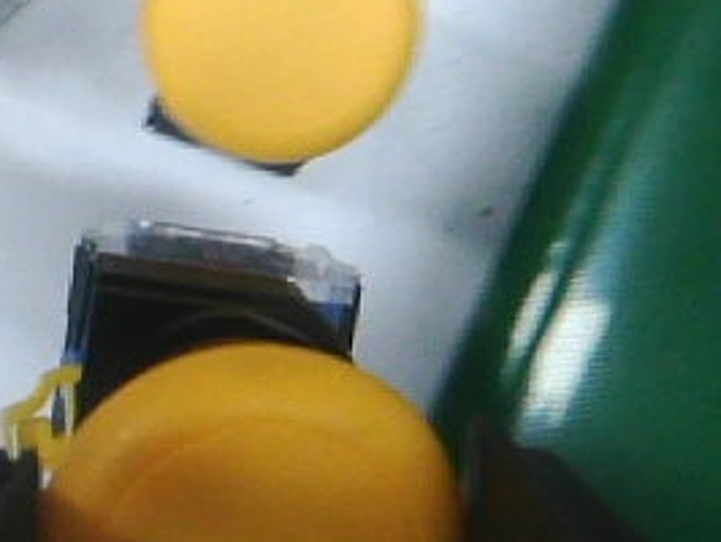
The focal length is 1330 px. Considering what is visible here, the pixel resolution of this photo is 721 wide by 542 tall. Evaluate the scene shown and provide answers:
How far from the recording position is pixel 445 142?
0.253m

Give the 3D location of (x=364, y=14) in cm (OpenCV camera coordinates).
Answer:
(0.1, -3.4, 17.5)

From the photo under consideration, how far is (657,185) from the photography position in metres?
0.189

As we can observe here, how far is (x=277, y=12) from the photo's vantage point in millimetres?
174

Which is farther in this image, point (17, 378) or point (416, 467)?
point (17, 378)

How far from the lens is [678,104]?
0.616 ft

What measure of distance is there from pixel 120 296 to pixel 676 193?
82 millimetres

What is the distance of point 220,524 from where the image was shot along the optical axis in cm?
11.7

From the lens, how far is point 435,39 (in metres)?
0.251

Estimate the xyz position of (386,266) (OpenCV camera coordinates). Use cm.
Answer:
(0.5, -0.1, 25.4)

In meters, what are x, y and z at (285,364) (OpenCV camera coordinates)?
(-0.007, 0.009, 0.121)

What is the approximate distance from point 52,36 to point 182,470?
0.145 metres

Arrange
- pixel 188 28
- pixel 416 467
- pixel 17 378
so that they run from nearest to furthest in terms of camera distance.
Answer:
pixel 416 467 → pixel 188 28 → pixel 17 378

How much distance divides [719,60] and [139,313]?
0.294 ft

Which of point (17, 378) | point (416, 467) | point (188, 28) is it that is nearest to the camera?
point (416, 467)

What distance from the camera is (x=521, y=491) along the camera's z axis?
114 millimetres

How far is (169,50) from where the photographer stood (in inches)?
6.82

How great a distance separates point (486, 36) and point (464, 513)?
142 millimetres

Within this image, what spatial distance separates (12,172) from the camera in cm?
24.2

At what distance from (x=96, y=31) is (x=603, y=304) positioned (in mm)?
109
